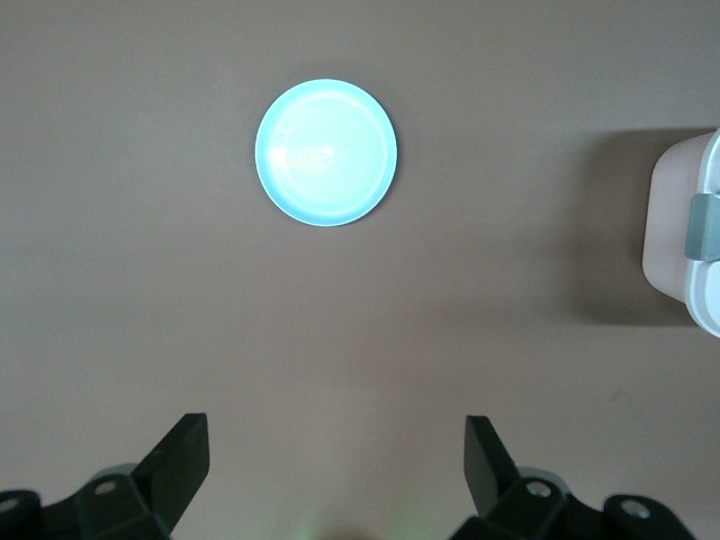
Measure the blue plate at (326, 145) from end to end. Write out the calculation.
True size ≈ 18.4 cm
Endpoints: (326, 80), (326, 225)
Size in the image = 225 − 80 = 145 px
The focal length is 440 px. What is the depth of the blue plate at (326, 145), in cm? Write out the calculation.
Distance = focal length × true size ÷ size in the image = 440 × 18.4 ÷ 145 = 55.8 cm
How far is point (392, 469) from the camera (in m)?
0.661
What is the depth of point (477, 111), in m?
0.558
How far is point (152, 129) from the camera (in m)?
0.591
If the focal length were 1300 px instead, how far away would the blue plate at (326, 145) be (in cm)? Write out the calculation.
Distance = focal length × true size ÷ size in the image = 1300 × 18.4 ÷ 145 = 165.0 cm
